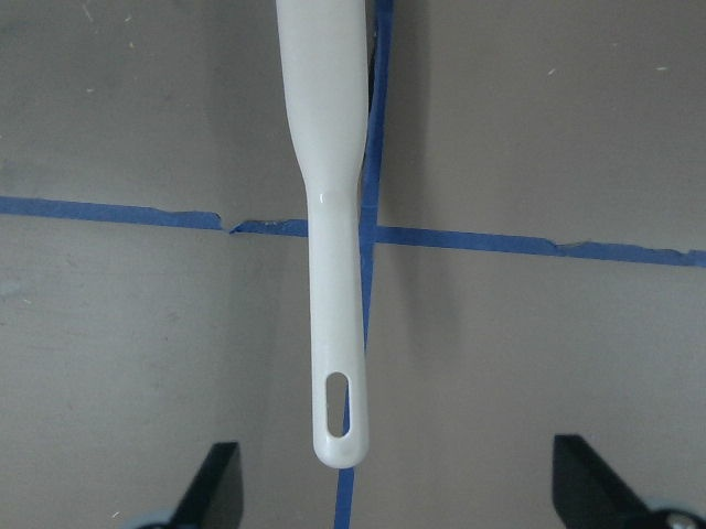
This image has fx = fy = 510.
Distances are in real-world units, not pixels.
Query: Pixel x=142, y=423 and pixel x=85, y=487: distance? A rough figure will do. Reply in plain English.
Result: approx 6 cm
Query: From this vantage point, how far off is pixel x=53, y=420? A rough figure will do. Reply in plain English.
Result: Approximately 29 cm.
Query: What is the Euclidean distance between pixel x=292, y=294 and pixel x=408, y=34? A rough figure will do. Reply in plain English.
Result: Estimated: 14 cm.
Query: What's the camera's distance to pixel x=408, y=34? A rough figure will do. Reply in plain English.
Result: It's 24 cm away.
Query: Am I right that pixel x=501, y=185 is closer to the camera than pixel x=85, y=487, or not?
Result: Yep
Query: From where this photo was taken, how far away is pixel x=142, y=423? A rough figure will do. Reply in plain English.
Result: Around 29 cm.
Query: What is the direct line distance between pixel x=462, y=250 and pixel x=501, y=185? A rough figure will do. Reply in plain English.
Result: Looks like 4 cm.
